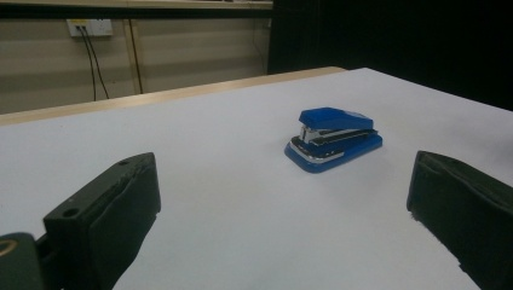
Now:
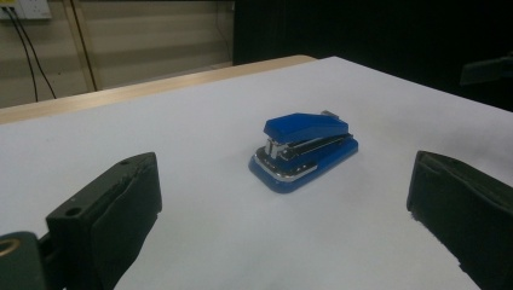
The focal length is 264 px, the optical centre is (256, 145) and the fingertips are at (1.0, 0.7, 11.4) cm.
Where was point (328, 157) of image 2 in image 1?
[354, 147]
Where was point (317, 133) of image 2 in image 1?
[345, 124]
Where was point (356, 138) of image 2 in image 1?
[380, 134]
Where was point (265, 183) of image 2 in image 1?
[298, 164]
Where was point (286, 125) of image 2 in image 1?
[318, 114]
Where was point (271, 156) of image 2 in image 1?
[304, 141]
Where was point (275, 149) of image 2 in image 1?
[308, 135]
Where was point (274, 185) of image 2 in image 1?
[305, 166]
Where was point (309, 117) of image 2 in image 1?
[338, 111]
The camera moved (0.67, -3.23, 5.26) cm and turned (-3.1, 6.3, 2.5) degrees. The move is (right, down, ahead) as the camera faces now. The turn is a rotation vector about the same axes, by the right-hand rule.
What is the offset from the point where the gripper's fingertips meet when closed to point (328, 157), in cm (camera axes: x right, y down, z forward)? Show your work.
Match in image 1: (354, 147)
Lens distortion: small
Corrected for the turn = (354, 147) rotated by (3.1, -6.3, -2.5) degrees = (322, 129)
Disparity in y = 129 - 157 = -28 px
Pixels from centre = 129 - 145 = -16 px
Depth = (focal length · move down - pixels from centre · move ahead) / disparity = (264 · (-3.23) - (-16) · 5.26) / (-28) = (-852.72 - (-84.16)) / (-28) = -768.56 / (-28) = 27.4 cm
Right of the camera = (x - centre x) · depth / focal length = (328 - 256) · 27.4 / 264 = 7.5 cm
Down from the camera = (y - centre y) · depth / focal length = (157 - 145) · 27.4 / 264 = 1.2 cm
From the fingertips = (right, down, depth) - fingertips = (7.5, 1.2, 27.4) - (1.0, 0.7, 11.4) = (6.5, 0.5, 16.0) cm
Would the fingertips close on that exact spot? no
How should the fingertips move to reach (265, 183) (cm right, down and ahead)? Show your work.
Match in image 1: (298, 164)
Lens distortion: small
Corrected for the turn = (298, 164) rotated by (3.1, -6.3, -2.5) degrees = (269, 148)
Disparity in y = 148 - 183 = -35 px
Pixels from centre = 148 - 145 = 3 px
Depth = (focal length · move down - pixels from centre · move ahead) / disparity = (264 · (-3.23) - 3 · 5.26) / (-35) = (-852.72 - 15.78) / (-35) = -868.5 / (-35) = 24.8 cm
Right of the camera = (x - centre x) · depth / focal length = (265 - 256) · 24.8 / 264 = 0.8 cm
Down from the camera = (y - centre y) · depth / focal length = (183 - 145) · 24.8 / 264 = 3.6 cm
From the fingertips = (right, down, depth) - fingertips = (0.8, 3.6, 24.8) - (1.0, 0.7, 11.4) = (-0.2, 2.9, 13.4) cm
Would the fingertips close on that exact spot? no
